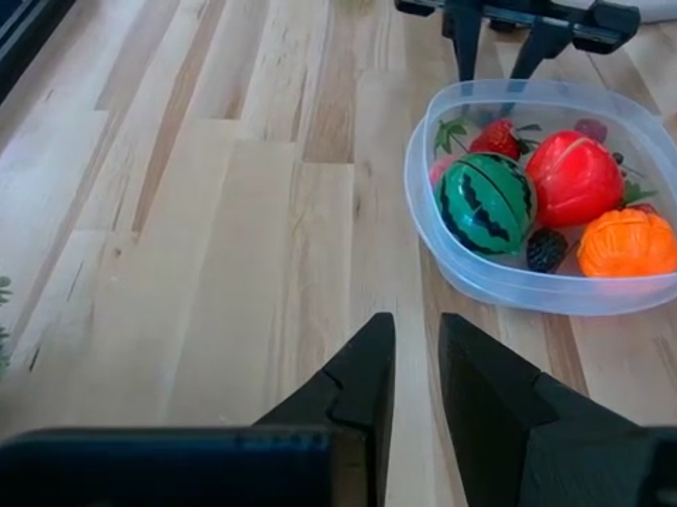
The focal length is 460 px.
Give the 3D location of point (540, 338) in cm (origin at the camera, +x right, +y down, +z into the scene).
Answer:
(11.7, 4.9, 25.3)

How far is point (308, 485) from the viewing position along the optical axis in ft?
0.119

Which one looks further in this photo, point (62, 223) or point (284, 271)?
point (62, 223)

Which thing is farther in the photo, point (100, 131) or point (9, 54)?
point (9, 54)

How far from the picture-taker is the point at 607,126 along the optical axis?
12.79 inches

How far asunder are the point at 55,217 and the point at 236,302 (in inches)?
5.43

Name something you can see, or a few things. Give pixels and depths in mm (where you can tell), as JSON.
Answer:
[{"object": "green-striped watermelon", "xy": [487, 204], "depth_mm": 231}, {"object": "clear tupperware", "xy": [559, 275]}]

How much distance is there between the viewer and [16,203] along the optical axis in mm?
318

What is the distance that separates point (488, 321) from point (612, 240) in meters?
0.081

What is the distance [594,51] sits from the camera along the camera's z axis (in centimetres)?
34.0

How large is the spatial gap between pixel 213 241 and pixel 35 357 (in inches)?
4.38

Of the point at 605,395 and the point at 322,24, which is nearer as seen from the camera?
the point at 605,395

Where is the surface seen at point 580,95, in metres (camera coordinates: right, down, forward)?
(0.178, -0.117, 0.319)

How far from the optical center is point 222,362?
25.2cm

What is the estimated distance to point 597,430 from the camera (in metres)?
0.053

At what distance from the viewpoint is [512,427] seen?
0.199 feet

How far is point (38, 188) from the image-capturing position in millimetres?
326

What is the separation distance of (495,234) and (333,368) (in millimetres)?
176
